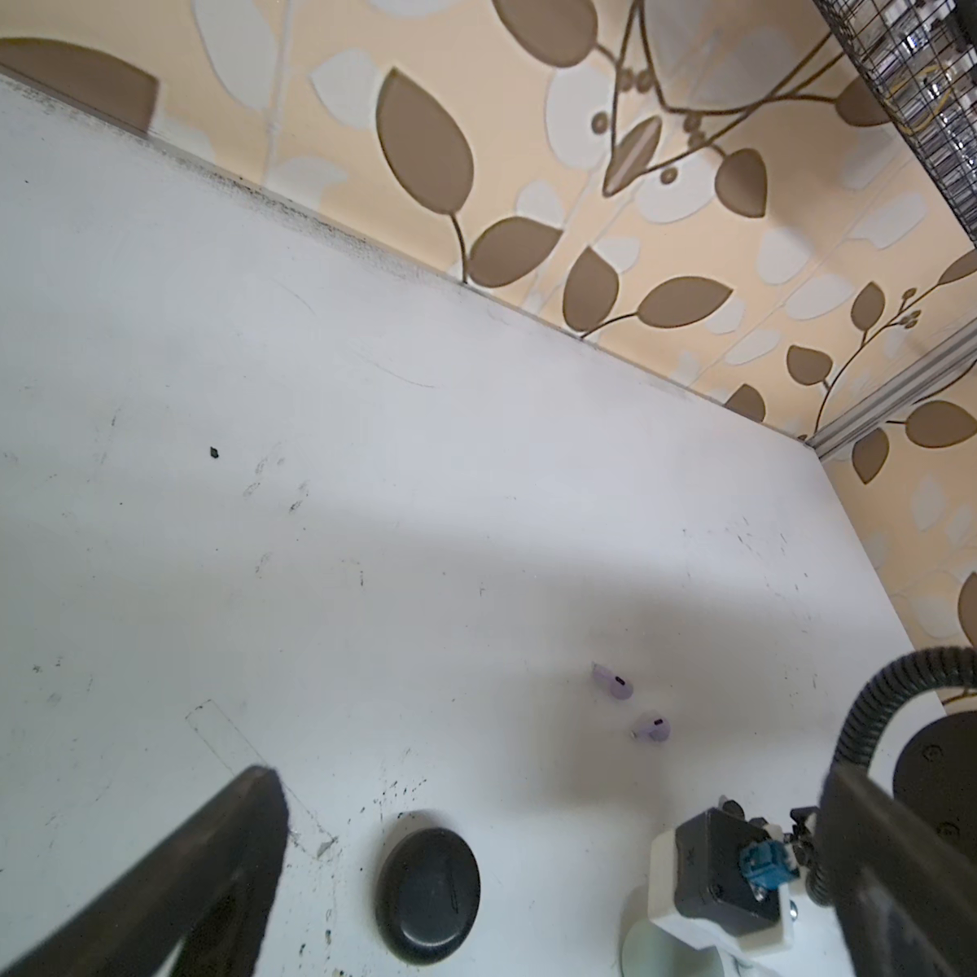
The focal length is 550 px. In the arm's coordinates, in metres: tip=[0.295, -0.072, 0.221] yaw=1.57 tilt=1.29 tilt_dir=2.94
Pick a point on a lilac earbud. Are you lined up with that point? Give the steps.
Lilac earbud: at (617, 686)
Spot straight below the gripper: (254, 941)
Error right in the image ≈ 0.192 m
Error up in the image ≈ 0.143 m
Image right, in the arm's axes = (cos(yaw), sin(yaw)) = (cos(1.57), sin(1.57)) = (0.001, 1.000)
Image up, in the arm's axes = (-sin(yaw), cos(yaw)) = (-1.000, 0.001)
Move = error right * image right + error up * image up = 0.192 * (0.001, 1.000) + 0.143 * (-1.000, 0.001) = (-0.143, 0.192) m
Goal = tip + move = (0.295, -0.072) + (-0.143, 0.192) = (0.152, 0.120) m
Distance to move = sqrt((-0.143)^2 + 0.192^2) = 0.239 m
Lined up (within 0.02 m)? 0.239 >= 0.02, so no
